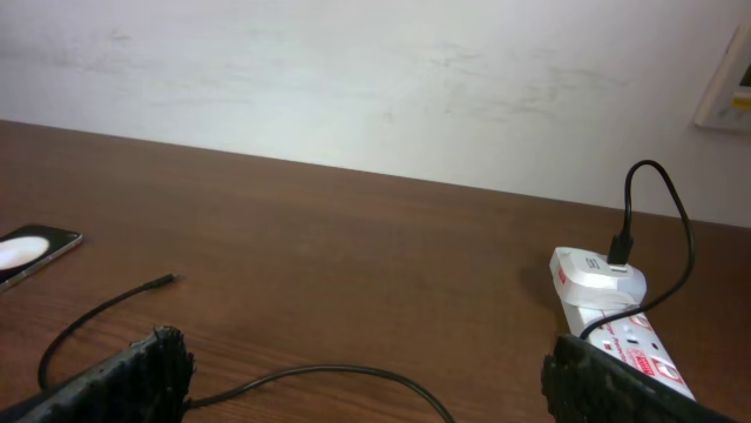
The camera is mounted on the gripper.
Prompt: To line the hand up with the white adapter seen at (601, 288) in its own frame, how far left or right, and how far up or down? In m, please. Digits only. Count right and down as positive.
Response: 0.196, 0.125

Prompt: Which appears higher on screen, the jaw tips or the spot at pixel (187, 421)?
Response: the jaw tips

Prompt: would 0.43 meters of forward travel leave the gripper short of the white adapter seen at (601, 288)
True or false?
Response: false

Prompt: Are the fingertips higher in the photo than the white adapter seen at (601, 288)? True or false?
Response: false

